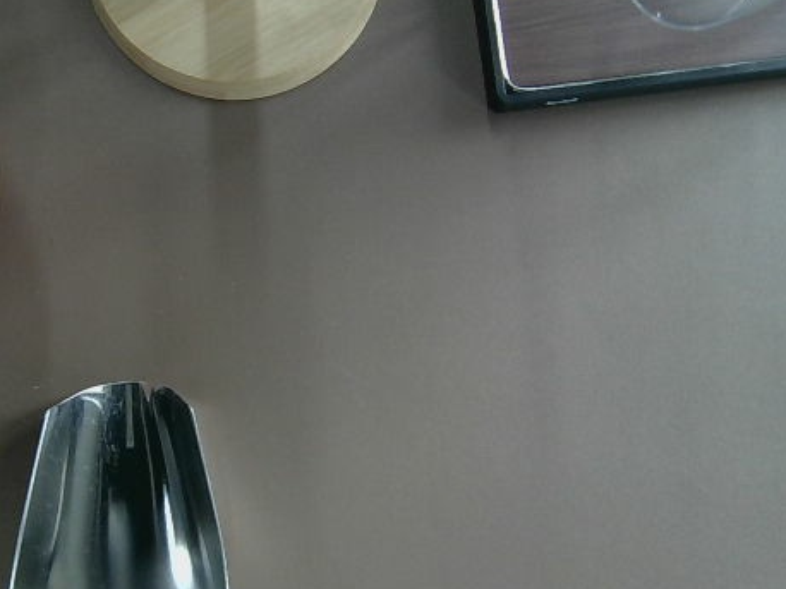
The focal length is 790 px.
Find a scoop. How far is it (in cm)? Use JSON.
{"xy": [119, 576], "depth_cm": 35.6}
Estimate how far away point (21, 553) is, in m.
0.352
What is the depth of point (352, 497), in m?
0.384
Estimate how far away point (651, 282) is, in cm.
38.9
